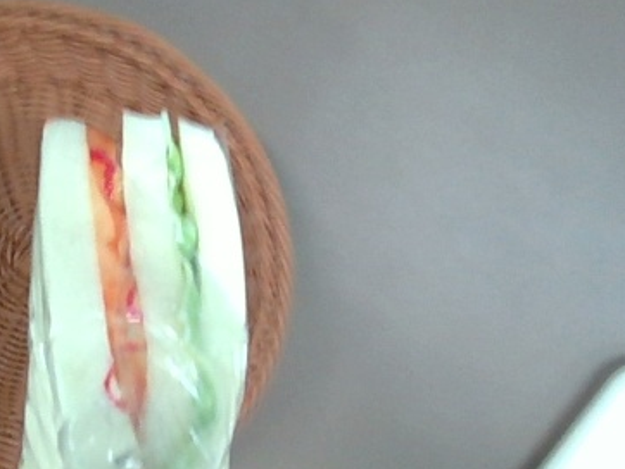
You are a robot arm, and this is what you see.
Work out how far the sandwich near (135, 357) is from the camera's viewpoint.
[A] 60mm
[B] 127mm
B

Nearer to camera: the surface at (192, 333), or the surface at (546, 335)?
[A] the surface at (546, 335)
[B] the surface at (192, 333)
B

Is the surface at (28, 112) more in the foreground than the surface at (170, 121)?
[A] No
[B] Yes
A

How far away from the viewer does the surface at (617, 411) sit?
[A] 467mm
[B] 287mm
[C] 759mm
A

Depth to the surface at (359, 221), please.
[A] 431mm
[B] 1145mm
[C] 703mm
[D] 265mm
A

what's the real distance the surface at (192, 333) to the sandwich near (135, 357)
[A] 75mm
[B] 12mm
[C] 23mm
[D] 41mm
B

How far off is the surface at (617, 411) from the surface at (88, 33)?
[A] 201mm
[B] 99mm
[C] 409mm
C

